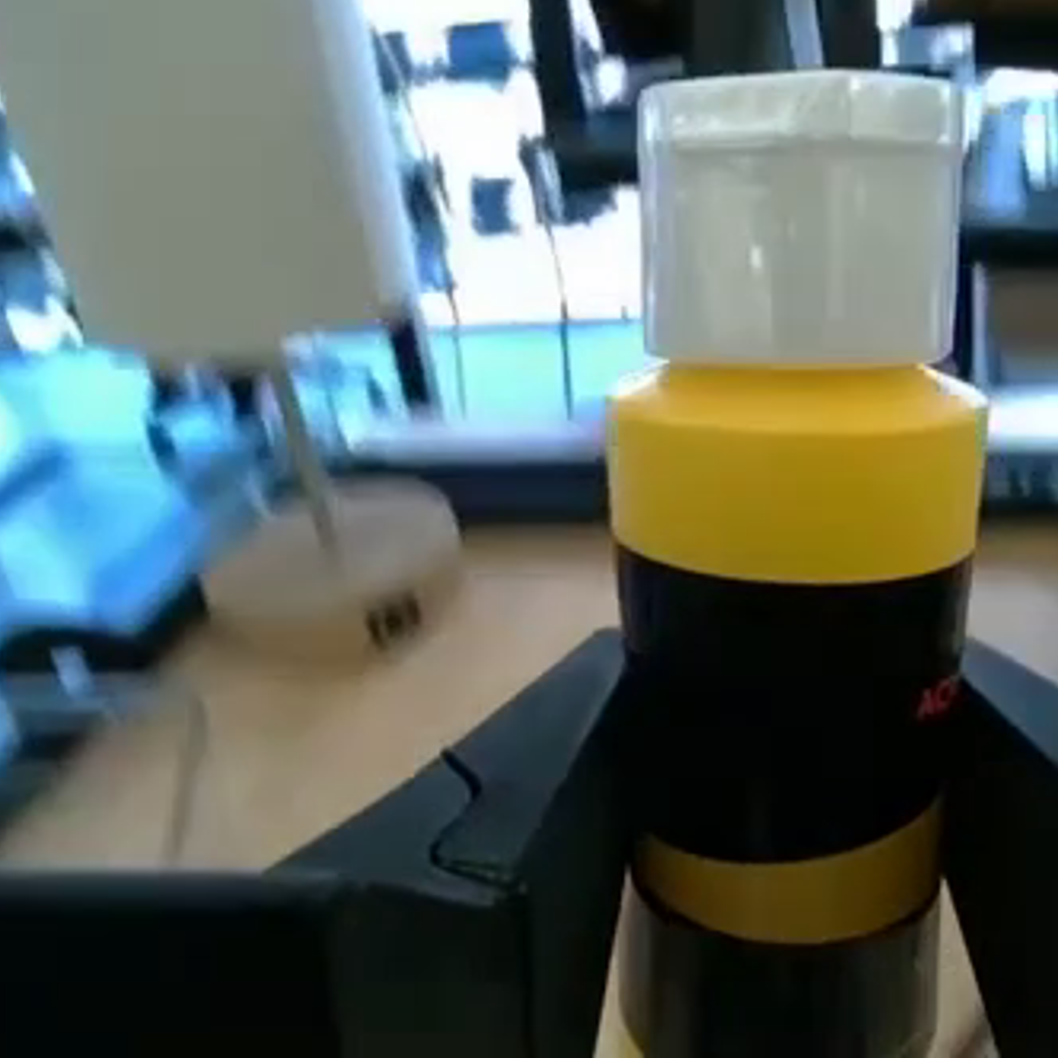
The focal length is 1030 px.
Input: Measured side to side, is the white cap at (801, 164) larger than 6 cm? Reply YES or NO.
Output: NO.
